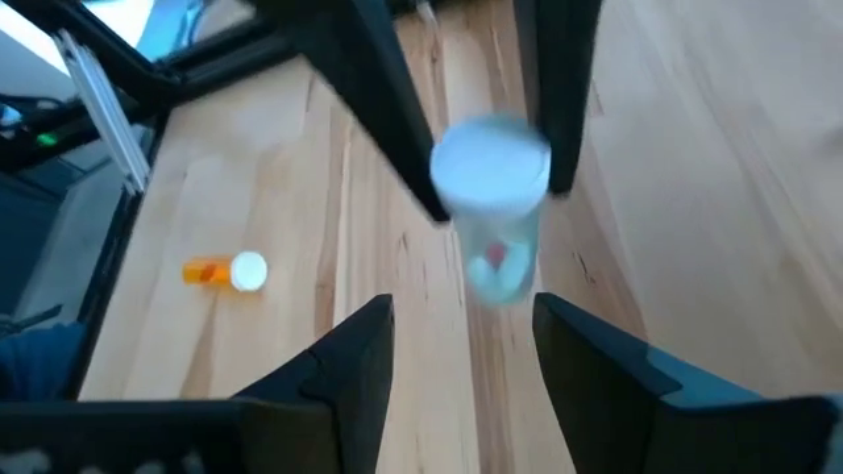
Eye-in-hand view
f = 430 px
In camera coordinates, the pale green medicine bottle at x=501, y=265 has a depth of 9.6 centimetres.
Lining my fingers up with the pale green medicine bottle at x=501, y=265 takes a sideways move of 0.5 centimetres to the right.
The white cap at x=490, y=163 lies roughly 4.3 centimetres from the fingertips.
